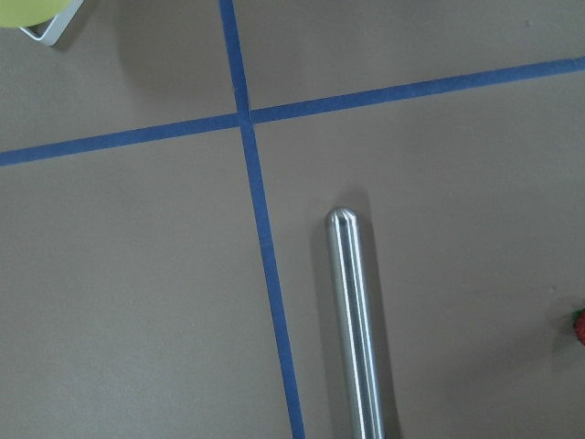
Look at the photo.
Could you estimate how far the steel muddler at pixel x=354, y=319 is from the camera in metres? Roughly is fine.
0.30 m.
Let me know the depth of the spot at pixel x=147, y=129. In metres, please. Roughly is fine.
0.30 m.
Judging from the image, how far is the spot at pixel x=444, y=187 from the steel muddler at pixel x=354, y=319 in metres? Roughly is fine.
0.12 m.
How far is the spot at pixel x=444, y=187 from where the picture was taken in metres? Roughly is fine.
0.31 m.
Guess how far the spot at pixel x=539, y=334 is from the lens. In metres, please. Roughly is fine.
0.32 m.
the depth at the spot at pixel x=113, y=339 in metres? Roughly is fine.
0.32 m.
